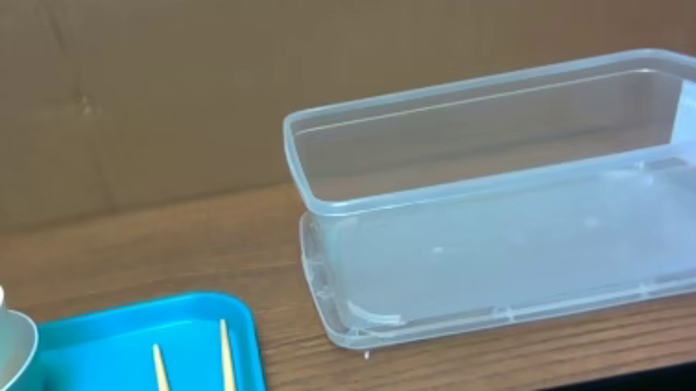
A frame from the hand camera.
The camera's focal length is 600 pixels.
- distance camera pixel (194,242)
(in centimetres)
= 53.8
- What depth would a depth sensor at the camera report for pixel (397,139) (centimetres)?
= 50.6
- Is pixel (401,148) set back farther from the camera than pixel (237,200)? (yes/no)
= no
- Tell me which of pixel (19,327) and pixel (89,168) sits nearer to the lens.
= pixel (19,327)
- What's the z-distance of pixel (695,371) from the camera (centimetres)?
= 29.2
